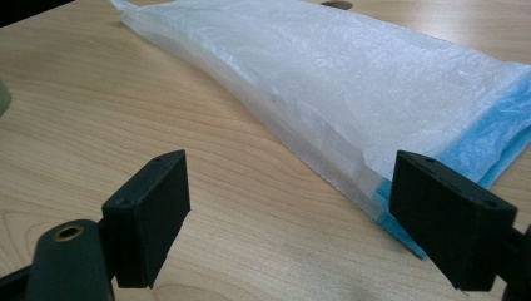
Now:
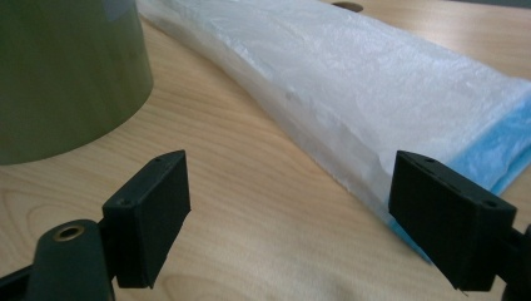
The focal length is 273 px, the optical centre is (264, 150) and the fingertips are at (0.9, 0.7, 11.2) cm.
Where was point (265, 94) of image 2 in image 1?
[252, 99]
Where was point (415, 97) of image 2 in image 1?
[405, 89]
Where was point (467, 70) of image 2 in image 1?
[459, 58]
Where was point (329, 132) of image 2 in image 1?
[315, 131]
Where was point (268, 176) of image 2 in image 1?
[257, 180]
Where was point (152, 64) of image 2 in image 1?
[144, 79]
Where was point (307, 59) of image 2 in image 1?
[294, 60]
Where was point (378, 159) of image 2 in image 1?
[363, 155]
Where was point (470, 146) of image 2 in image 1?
[461, 135]
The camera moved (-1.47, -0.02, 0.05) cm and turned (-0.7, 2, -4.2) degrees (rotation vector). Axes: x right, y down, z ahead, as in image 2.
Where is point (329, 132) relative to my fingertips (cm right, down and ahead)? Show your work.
In image 1: (315, 131)
Lens distortion: small
Corrected for the turn = (315, 131) rotated by (0.7, -2, 4.2) degrees = (307, 131)
Shift in x = 307 - 329 = -22 px
Pixels from centre = 307 - 264 = 43 px
Depth = (focal length · move right - pixels from centre · move ahead) / shift = (273 · (-1.47) - 43 · 0.05) / (-22) = (-401.31 - 2.15) / (-22) = -403.46 / (-22) = 18.3 cm
Right of the camera = (x - centre x) · depth / focal length = (329 - 264) · 18.3 / 273 = 4.4 cm
Down from the camera = (y - centre y) · depth / focal length = (132 - 150) · 18.3 / 273 = -1.2 cm
From the fingertips = (right, down, depth) - fingertips = (4.4, -1.2, 18.3) - (0.9, 0.7, 11.2) = (3.5, -1.9, 7.1) cm
Would closing now pinch that exact spot? no
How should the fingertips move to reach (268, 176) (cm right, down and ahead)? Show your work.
In image 1: (257, 180)
Lens distortion: small
Corrected for the turn = (257, 180) rotated by (0.7, -2, 4.2) degrees = (245, 176)
Shift in x = 245 - 268 = -23 px
Pixels from centre = 245 - 264 = -19 px
Depth = (focal length · move right - pixels from centre · move ahead) / shift = (273 · (-1.47) - (-19) · 0.05) / (-23) = (-401.31 - (-0.95)) / (-23) = -400.36 / (-23) = 17.4 cm
Right of the camera = (x - centre x) · depth / focal length = (268 - 264) · 17.4 / 273 = 0.3 cm
Down from the camera = (y - centre y) · depth / focal length = (176 - 150) · 17.4 / 273 = 1.7 cm
From the fingertips = (right, down, depth) - fingertips = (0.3, 1.7, 17.4) - (0.9, 0.7, 11.2) = (-0.6, 1.0, 6.2) cm
Would closing now pinch that exact spot? no
